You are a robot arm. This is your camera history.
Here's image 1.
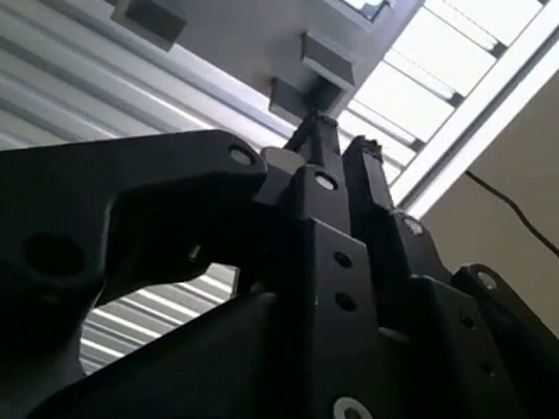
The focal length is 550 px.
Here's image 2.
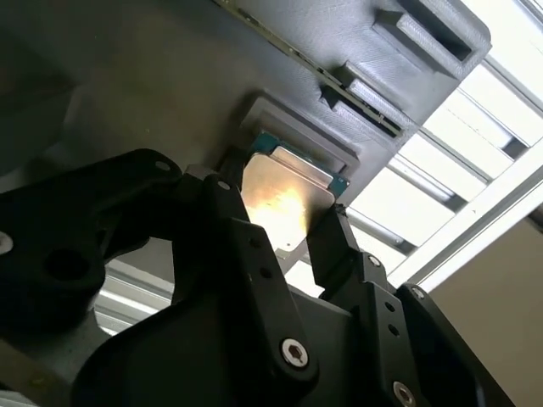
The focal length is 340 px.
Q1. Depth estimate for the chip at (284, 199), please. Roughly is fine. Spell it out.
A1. fifteen centimetres

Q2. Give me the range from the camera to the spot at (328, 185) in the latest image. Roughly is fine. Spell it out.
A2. fifteen centimetres

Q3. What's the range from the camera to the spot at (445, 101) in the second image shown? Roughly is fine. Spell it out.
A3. sixteen centimetres

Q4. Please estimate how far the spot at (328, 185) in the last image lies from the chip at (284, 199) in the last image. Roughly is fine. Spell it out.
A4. two centimetres

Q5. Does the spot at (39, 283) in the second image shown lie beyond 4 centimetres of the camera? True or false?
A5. true

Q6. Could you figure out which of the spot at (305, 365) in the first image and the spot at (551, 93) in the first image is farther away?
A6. the spot at (551, 93) in the first image

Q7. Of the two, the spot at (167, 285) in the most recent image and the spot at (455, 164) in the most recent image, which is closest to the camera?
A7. the spot at (455, 164) in the most recent image

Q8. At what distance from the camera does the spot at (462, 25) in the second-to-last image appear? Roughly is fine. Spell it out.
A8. thirty-one centimetres

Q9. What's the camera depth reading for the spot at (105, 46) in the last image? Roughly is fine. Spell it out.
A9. fourteen centimetres

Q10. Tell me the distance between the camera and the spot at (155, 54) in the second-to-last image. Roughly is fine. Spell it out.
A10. thirty-three centimetres

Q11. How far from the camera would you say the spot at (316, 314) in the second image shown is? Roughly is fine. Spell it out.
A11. eight centimetres

